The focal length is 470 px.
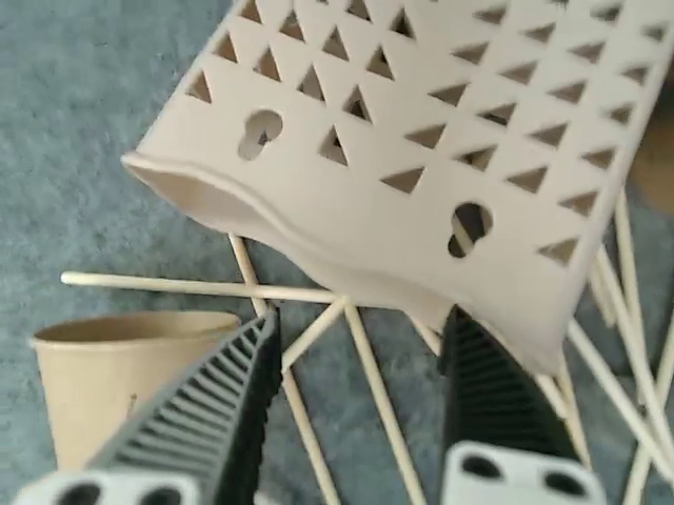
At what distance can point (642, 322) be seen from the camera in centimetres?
21.3

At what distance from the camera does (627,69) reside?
15.6 cm

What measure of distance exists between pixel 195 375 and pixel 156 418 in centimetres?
1.4

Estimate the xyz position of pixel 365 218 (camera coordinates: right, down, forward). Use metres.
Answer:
(0.009, -0.012, 0.149)

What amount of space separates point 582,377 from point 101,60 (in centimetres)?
27.8

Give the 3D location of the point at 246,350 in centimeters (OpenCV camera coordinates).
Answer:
(-2.1, 2.3, 11.2)

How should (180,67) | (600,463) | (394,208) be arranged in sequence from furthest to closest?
(180,67) > (600,463) > (394,208)

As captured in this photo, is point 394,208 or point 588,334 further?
point 588,334

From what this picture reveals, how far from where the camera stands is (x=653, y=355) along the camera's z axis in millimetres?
212

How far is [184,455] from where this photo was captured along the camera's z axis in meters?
0.080

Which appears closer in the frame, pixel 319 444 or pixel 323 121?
pixel 323 121

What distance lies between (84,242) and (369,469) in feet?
0.561

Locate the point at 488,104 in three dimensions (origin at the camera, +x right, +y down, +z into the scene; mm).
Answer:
(50, -49, 156)

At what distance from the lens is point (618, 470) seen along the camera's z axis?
20.6 centimetres

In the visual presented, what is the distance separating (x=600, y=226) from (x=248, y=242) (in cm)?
14.7

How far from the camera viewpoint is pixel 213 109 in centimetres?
16.2

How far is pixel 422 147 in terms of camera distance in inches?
6.03

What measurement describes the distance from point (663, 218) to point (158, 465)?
0.234 meters

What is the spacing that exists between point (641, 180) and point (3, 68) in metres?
0.321

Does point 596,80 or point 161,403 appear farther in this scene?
point 596,80

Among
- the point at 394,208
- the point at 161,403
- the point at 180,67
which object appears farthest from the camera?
the point at 180,67

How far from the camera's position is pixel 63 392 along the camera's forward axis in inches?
6.44

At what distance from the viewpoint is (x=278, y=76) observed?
0.164 m
